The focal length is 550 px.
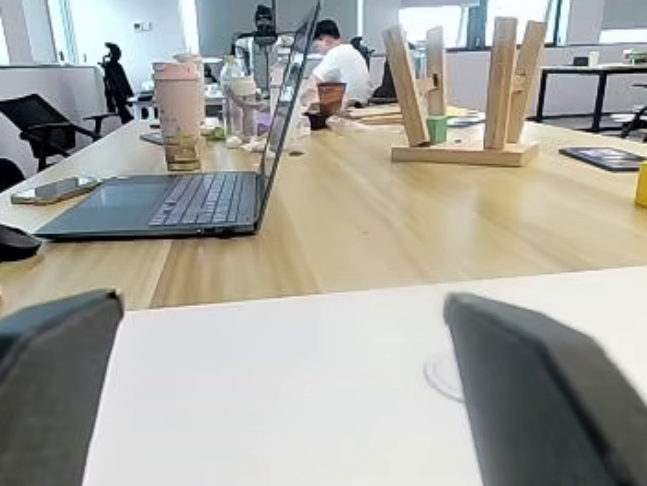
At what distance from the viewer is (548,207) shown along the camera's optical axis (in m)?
0.608

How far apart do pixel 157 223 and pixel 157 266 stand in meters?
0.113

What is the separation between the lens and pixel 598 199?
2.065 ft

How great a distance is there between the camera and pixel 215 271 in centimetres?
44.2

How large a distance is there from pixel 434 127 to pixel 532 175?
25.9 cm

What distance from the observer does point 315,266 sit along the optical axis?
45.0 cm

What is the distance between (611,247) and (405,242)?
6.47 inches

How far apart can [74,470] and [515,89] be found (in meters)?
0.858

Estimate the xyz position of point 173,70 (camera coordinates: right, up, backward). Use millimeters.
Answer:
(-238, 272, -865)

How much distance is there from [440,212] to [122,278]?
33.0cm

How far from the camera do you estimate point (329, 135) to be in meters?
1.169

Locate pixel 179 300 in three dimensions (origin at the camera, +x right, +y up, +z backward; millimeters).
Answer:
(-103, -41, -386)

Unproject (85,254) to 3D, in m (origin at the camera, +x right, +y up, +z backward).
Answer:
(-0.218, -0.011, -0.488)

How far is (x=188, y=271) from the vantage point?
0.443 meters

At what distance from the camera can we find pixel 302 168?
83.8 cm

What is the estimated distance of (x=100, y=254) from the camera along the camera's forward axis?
487mm

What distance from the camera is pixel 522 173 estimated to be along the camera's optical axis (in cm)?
76.5
